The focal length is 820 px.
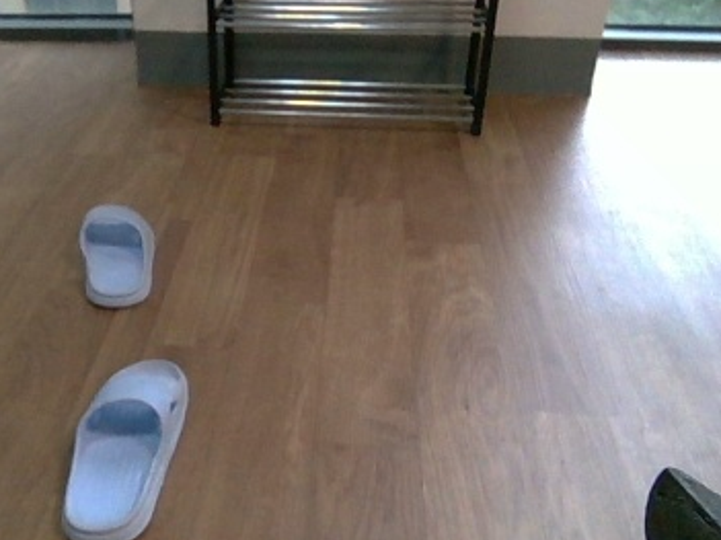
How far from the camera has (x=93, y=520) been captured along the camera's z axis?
0.664 metres

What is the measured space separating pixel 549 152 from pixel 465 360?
0.642 metres

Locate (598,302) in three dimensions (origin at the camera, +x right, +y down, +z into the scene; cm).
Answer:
(29.5, 4.3, 107.8)

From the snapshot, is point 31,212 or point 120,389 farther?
point 31,212

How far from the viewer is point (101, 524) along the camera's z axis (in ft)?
2.169

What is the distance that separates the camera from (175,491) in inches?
29.36

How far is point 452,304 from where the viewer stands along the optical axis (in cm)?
105.2

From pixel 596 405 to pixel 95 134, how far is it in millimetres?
1003

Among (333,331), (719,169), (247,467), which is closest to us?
(247,467)

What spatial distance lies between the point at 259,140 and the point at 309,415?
739 millimetres

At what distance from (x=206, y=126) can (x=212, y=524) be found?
3.121 ft

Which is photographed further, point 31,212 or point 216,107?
point 216,107

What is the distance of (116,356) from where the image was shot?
91.1 cm

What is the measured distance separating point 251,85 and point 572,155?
2.041 feet

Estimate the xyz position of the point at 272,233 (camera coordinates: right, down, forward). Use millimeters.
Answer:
(-129, -53, 1183)

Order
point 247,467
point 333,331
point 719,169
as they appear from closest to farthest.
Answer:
1. point 247,467
2. point 333,331
3. point 719,169

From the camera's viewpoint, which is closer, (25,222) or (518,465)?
(518,465)

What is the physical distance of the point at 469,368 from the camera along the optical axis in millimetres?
940

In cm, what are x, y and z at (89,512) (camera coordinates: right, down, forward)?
(-23.2, 20.8, 67.0)

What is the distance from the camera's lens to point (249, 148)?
144.1 centimetres

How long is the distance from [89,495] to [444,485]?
0.329 m

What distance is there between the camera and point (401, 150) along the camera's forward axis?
1.461 metres

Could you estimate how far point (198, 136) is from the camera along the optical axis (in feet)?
4.835
